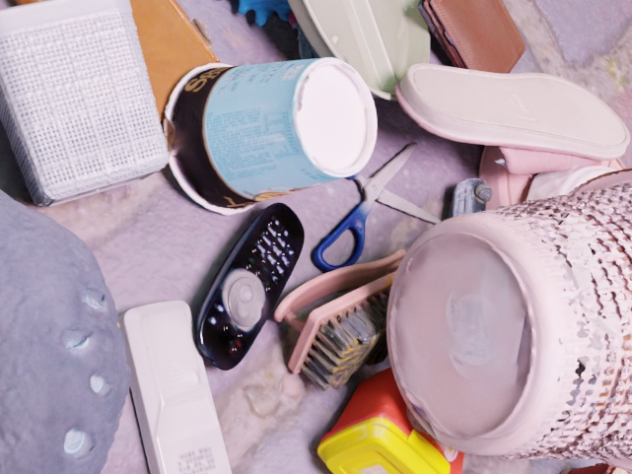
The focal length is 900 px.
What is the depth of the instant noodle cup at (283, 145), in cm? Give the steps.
Edges: (165, 133), (377, 133)
Actual span ≈ 14.6 cm
Span in pixels = 377 - 165 = 212 px
Distance from the camera = focal length * actual span / span in pixels = 900 * 14.6 / 212 = 62.0 cm
